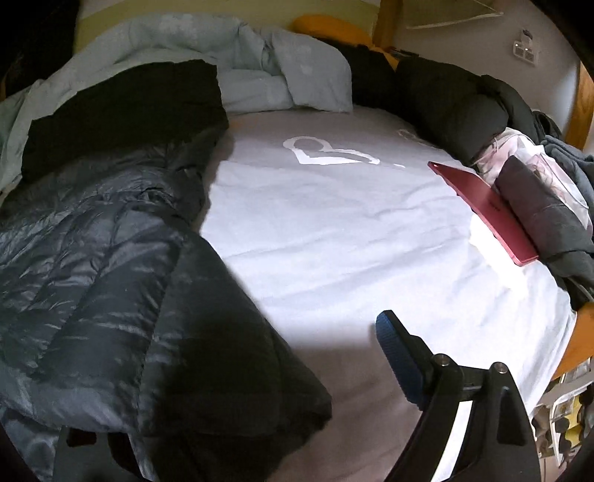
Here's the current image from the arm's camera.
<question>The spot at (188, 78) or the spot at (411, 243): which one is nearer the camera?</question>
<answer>the spot at (411, 243)</answer>
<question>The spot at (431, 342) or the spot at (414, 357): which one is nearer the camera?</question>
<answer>the spot at (414, 357)</answer>
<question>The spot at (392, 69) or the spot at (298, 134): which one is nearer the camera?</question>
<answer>the spot at (298, 134)</answer>
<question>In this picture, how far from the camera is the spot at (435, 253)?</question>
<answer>183 mm</answer>
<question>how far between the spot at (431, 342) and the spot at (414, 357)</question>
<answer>75 mm</answer>
